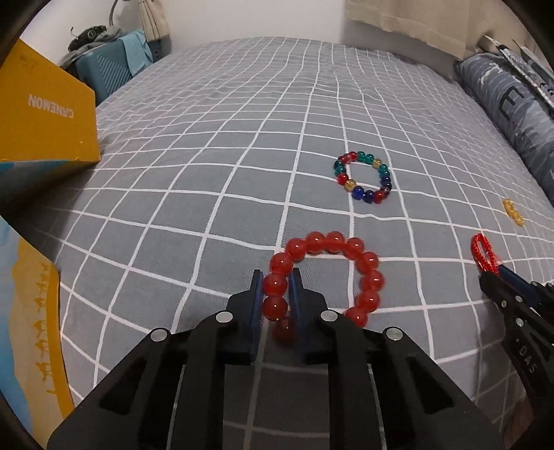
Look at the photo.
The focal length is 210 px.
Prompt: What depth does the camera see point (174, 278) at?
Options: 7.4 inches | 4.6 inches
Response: 4.6 inches

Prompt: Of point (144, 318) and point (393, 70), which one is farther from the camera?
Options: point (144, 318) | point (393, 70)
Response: point (393, 70)

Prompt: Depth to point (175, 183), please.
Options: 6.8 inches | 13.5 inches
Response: 6.8 inches

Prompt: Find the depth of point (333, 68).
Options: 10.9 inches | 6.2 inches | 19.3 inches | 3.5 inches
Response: 19.3 inches

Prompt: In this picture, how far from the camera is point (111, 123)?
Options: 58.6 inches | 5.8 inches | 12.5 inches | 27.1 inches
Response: 12.5 inches

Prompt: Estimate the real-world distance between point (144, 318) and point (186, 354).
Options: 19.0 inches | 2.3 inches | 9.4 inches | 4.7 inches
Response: 2.3 inches

